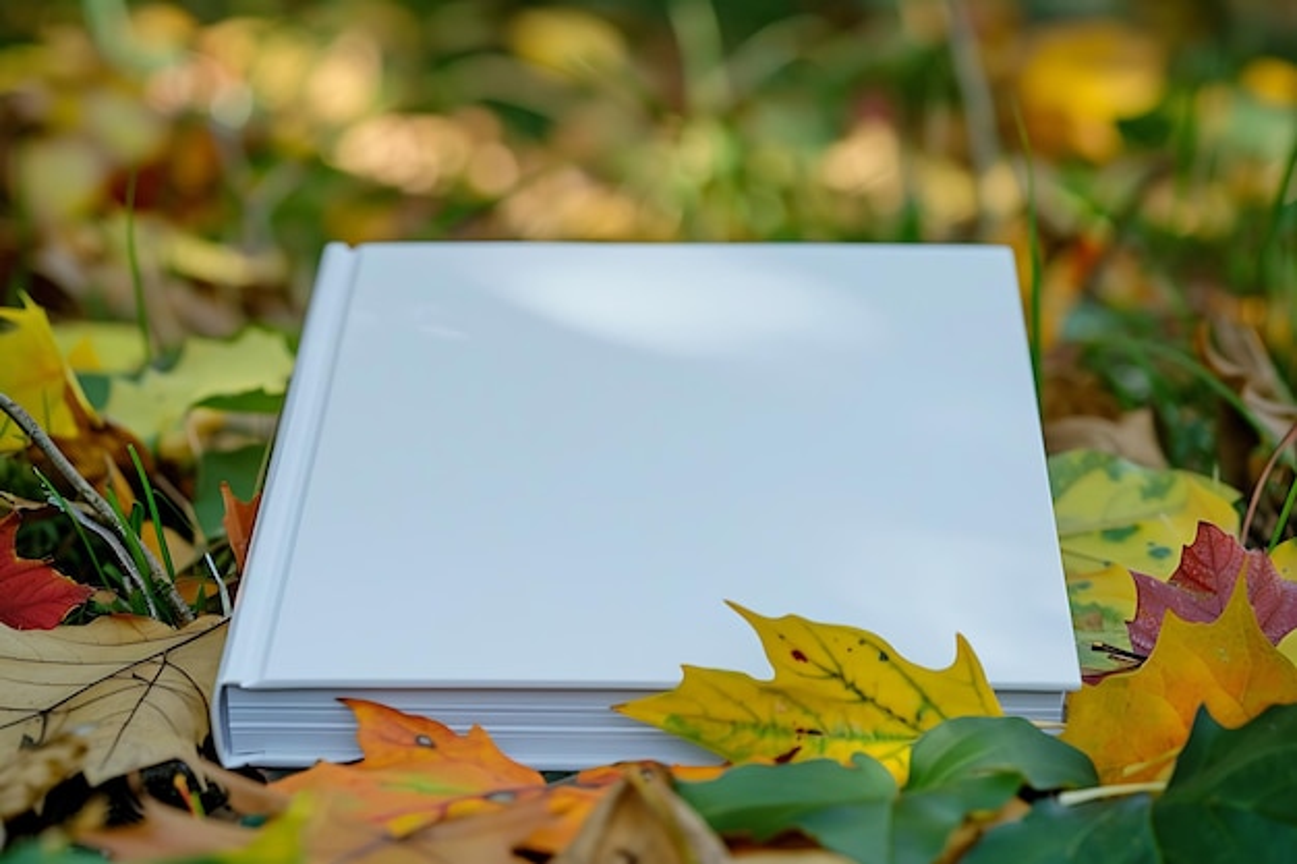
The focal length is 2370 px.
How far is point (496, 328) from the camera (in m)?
0.70
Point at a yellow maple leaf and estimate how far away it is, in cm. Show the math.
Position in the image: (817, 699)
Edge pixels: (618, 707), (991, 690)
Size in the image = √((991 - 618)² + (707 - 690)²) = 373 px
True size ≈ 9.0 cm
Depth = focal length × true size / size in the image = 2370 × 9.0 / 373 = 57.2 cm
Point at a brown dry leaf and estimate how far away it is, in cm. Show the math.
Position in the image: (1109, 436)
Edge pixels: (1045, 429), (1161, 446)
Size in the image = √((1161 - 1045)² + (446 - 429)²) = 117 px
True size ≈ 3.8 cm
Depth = focal length × true size / size in the image = 2370 × 3.8 / 117 = 77.0 cm
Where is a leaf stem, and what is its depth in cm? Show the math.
Position in the image: (1109, 792)
Edge pixels: (1059, 798), (1165, 784)
Size in the image = √((1165 - 1059)² + (798 - 784)²) = 107 px
True size ≈ 2.5 cm
Depth = focal length × true size / size in the image = 2370 × 2.5 / 107 = 55.4 cm
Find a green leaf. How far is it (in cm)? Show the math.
Position in the image: (800, 800)
Edge pixels: (680, 796), (889, 802)
Size in the image = √((889 - 680)² + (802 - 796)²) = 209 px
True size ≈ 4.7 cm
Depth = focal length × true size / size in the image = 2370 × 4.7 / 209 = 53.3 cm
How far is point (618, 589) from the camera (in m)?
0.59
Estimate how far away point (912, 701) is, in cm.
57.0
